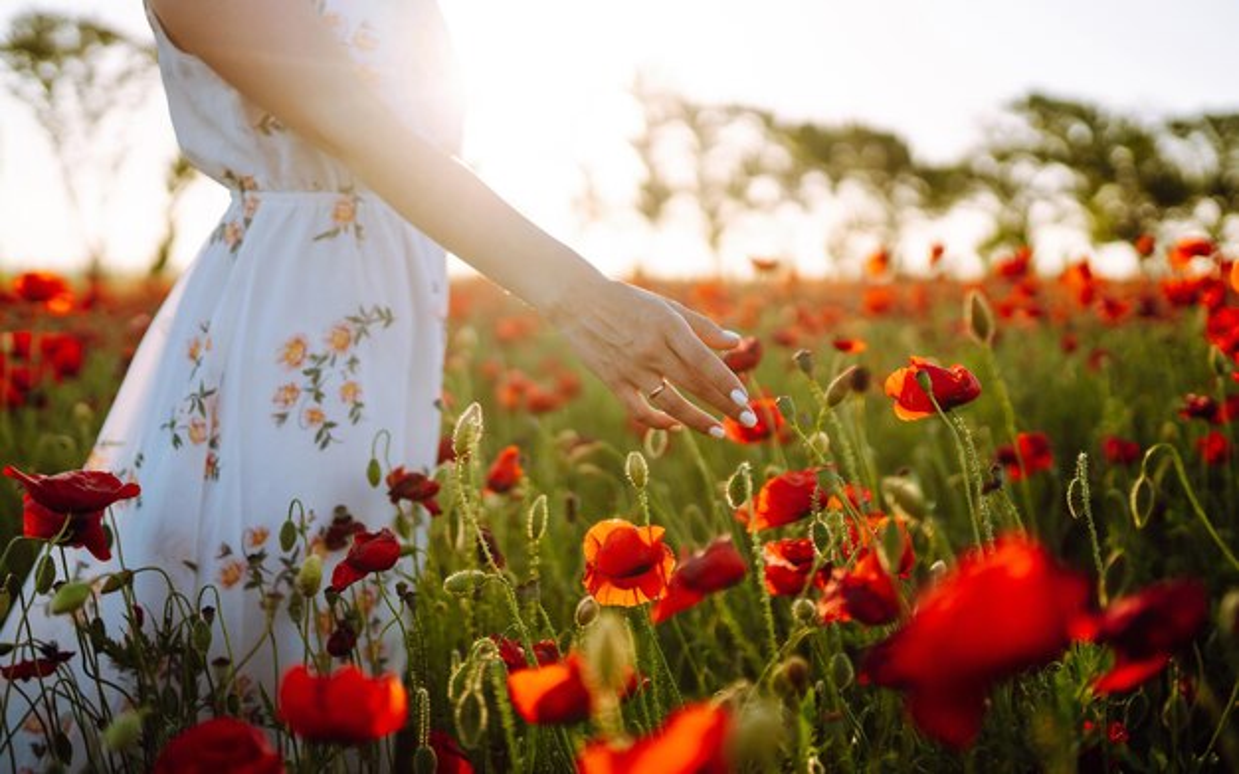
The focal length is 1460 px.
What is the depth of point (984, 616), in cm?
49.0
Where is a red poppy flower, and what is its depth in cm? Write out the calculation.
Position in the image: (978, 634)
Edges: (905, 699), (1059, 565)
Apparent size = sqrt((1059 - 905)**2 + (699 - 565)**2) = 204 px
Real size ~ 7.0 cm
Distance from the camera = focal length * real size / apparent size = 1460 * 7.0 / 204 = 50.1 cm
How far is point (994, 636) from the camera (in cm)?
49.3
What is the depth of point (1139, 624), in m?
0.548
